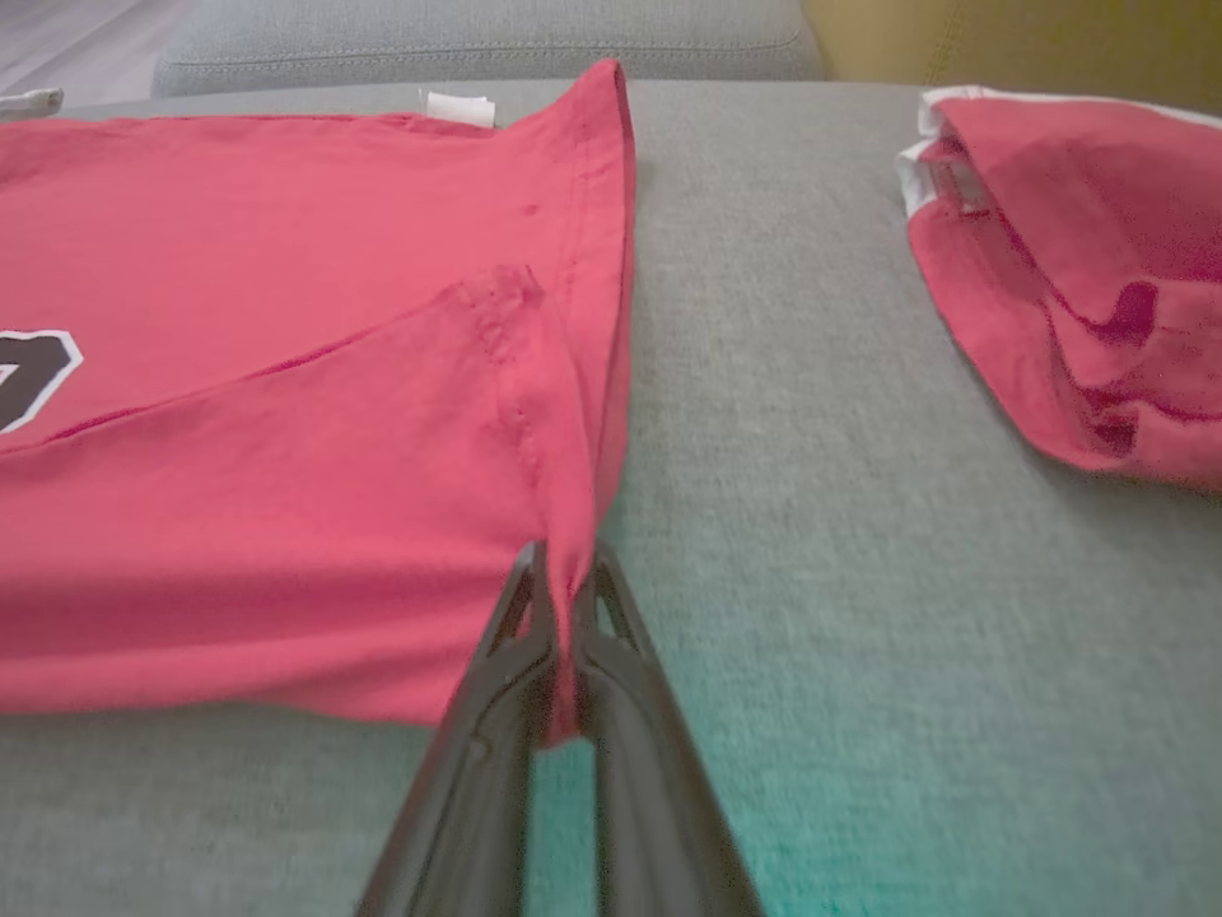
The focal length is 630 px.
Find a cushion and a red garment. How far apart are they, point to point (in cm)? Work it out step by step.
Cushion: pixel (247, 42), depth ≈ 46.4 cm
Red garment: pixel (276, 412), depth ≈ 13.6 cm
Gap in the image plane ≈ 37.6 cm
Depth gap = 46.4 − 13.6 = 32.8 cm
Total distance = √(gap in the image plane² + depth gap²) = √(37.6² + 32.8²) = 49.9 cm
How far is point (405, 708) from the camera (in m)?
0.11
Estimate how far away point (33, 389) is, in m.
0.15
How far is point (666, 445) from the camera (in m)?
0.14
